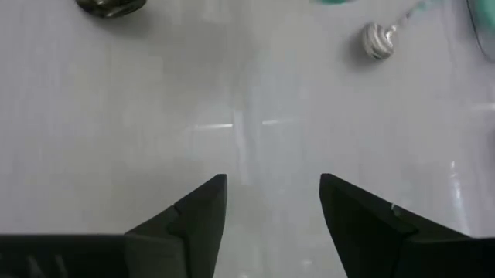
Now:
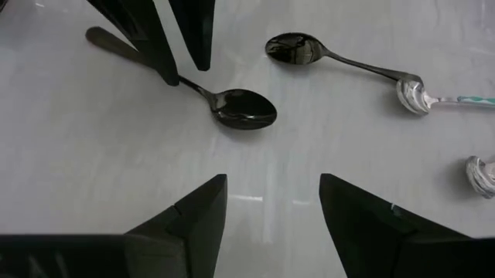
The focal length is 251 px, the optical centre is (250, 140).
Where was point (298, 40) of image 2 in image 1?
out of view
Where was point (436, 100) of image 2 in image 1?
out of view
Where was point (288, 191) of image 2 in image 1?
[179, 81]
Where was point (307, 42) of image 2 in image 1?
out of view
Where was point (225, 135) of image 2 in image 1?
[98, 30]
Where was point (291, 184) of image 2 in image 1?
[181, 74]
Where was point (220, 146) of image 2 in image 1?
[93, 43]
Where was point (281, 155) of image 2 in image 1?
[168, 45]
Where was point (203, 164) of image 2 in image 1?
[77, 66]
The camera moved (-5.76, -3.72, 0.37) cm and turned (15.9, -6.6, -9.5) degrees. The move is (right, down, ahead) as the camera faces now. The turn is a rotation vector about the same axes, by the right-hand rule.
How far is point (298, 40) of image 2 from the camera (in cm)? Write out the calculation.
Match in image 1: out of view, so can't triangulate
Depth by eye: about 23.7 cm
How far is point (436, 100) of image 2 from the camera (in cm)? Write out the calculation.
Match in image 1: out of view, so can't triangulate
Depth by eye: about 25.3 cm
